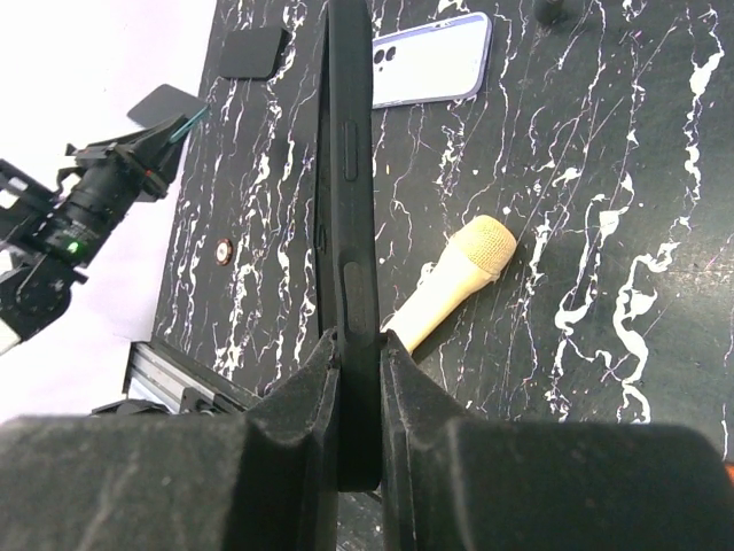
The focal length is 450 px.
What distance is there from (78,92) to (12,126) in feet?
0.348

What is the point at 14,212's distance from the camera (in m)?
0.421

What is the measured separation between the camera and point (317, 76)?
559 millimetres

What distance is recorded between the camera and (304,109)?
0.567 meters

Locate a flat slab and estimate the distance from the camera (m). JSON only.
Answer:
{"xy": [252, 53], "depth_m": 0.658}

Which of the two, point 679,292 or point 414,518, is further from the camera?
point 679,292

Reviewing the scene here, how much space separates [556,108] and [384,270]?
0.209m

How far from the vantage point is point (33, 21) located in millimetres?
630

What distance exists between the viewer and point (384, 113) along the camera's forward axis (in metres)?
0.479

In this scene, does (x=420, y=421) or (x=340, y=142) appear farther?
(x=340, y=142)

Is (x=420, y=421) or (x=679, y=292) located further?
(x=679, y=292)

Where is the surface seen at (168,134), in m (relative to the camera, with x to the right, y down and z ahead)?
(-0.230, -0.167, 0.514)

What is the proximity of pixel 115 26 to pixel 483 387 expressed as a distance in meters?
0.770

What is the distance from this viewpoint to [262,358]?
1.862ft

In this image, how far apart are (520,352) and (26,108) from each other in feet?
2.426

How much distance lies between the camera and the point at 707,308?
0.920 ft

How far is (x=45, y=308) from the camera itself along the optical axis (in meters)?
0.434

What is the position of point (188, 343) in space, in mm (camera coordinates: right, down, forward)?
(-276, 98, 691)
